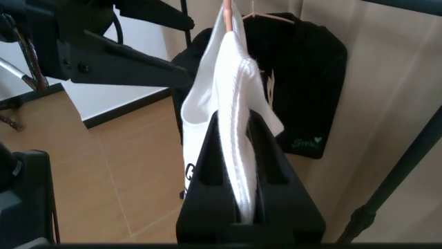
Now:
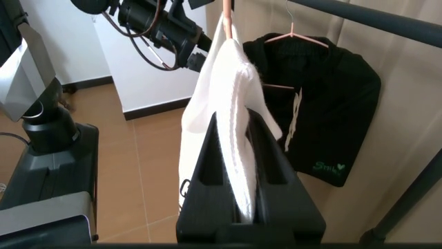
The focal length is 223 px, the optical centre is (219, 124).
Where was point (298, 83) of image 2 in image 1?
[268, 65]
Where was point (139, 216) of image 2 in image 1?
[121, 228]
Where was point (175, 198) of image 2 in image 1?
[157, 202]
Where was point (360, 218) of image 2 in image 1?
[340, 186]
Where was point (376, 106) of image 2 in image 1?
[344, 76]
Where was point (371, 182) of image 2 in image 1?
[347, 152]
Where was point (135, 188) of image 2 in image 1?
[111, 200]
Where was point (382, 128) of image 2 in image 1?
[352, 98]
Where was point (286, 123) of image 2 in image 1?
hidden
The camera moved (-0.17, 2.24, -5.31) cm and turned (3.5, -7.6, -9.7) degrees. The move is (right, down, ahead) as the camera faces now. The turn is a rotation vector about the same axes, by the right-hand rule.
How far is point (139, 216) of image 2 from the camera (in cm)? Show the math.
Same point in image 1: (121, 228)
Lens distortion: small
Without the rotation = (121, 228) rotated by (-3.5, 7.6, 9.7) degrees = (136, 224)
Parallax in y = 224 - 216 = 8 px, too small to triangulate
Depth by eye ≈ 127.7 cm
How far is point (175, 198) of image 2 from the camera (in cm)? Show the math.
Same point in image 1: (157, 202)
Lens distortion: small
Without the rotation = (157, 202) rotated by (-3.5, 7.6, 9.7) degrees = (174, 206)
Parallax in y = 206 - 198 = 8 px, too small to triangulate
Depth by eye ≈ 137.2 cm
